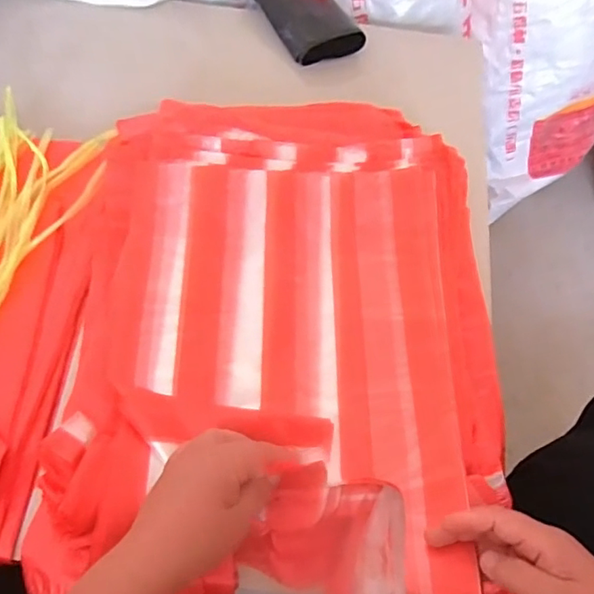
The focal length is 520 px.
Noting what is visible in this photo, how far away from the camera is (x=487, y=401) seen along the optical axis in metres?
0.501

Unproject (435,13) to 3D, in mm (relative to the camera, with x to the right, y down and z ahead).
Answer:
(227, -450, 909)

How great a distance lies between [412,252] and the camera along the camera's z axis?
538 millimetres

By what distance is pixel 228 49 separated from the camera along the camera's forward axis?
82.0cm

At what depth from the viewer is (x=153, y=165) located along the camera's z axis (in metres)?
0.580

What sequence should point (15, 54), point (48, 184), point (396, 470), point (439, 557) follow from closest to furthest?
1. point (439, 557)
2. point (396, 470)
3. point (48, 184)
4. point (15, 54)

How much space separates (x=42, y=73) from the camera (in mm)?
792

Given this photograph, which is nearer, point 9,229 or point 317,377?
point 317,377

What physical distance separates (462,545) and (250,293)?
0.304 metres

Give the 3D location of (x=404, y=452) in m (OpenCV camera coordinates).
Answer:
(0.094, 0.136, 0.438)

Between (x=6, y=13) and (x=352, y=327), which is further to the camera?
(x=6, y=13)

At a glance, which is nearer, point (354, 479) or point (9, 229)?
point (354, 479)

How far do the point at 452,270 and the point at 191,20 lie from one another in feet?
1.887

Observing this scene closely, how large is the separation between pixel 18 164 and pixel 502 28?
0.826 metres

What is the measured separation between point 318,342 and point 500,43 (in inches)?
30.65

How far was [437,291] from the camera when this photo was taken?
52.4 cm

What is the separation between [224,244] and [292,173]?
4.32 inches

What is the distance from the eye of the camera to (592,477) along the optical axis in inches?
19.40

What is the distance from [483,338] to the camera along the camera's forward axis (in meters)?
0.538

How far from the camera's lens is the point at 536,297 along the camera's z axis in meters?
1.161

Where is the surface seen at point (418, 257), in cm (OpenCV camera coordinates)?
(12.4, -3.7, 53.6)

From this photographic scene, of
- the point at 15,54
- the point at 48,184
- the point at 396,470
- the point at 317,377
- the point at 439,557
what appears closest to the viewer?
the point at 439,557

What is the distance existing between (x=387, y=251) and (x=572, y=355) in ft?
2.466
